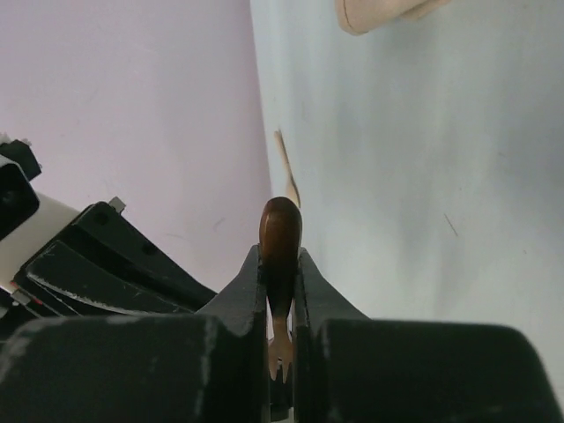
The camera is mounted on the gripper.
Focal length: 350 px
The estimated distance from the spot at (21, 243) to the fork at (280, 231) is 165 mm.
Comparing how far the fork at (280, 231) and the spot at (449, 310) are from the camera, the farther is the spot at (449, 310).
From the viewpoint of this photo, the spot at (21, 243) is 187 mm away.
From where the picture was taken, the spot at (369, 268) is about 318 mm away.
